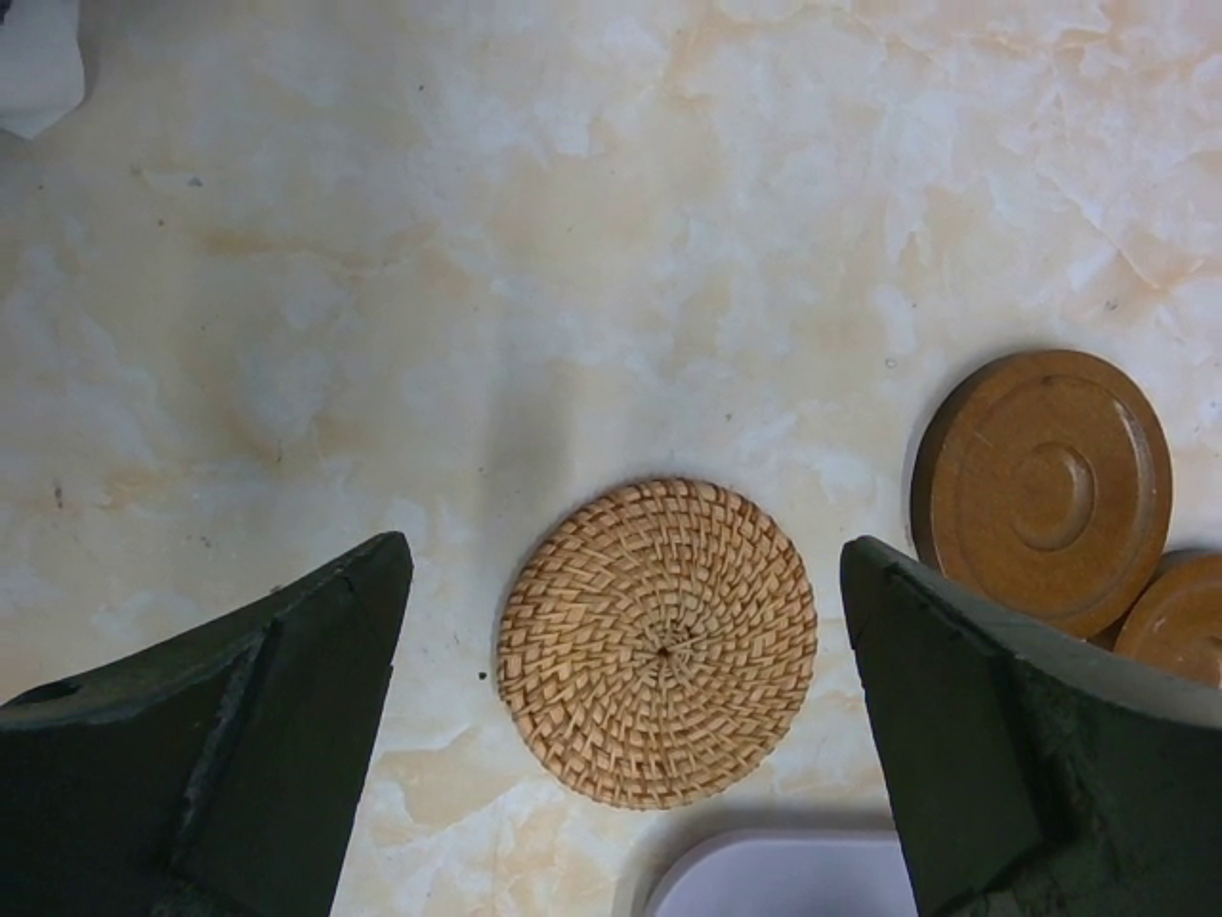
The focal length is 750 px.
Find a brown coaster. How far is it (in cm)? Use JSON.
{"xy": [655, 654], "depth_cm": 23.8}
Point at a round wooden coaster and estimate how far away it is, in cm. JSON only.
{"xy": [1041, 478], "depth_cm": 27.0}
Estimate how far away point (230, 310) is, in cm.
20.5
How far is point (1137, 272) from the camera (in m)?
0.285
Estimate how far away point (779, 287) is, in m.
0.247
